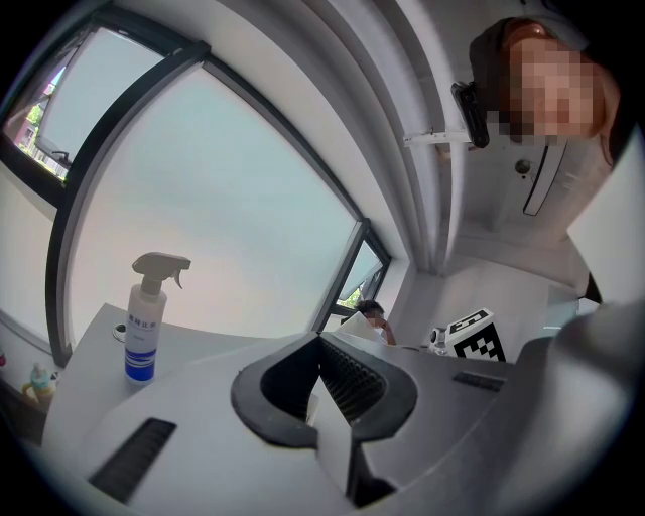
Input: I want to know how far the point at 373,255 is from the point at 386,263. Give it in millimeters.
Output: 234 mm
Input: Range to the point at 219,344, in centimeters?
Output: 38 cm
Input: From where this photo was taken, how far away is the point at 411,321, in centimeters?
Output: 219 cm
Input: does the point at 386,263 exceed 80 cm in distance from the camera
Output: Yes
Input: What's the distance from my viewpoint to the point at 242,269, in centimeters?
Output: 78 cm
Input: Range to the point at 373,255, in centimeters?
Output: 188 cm
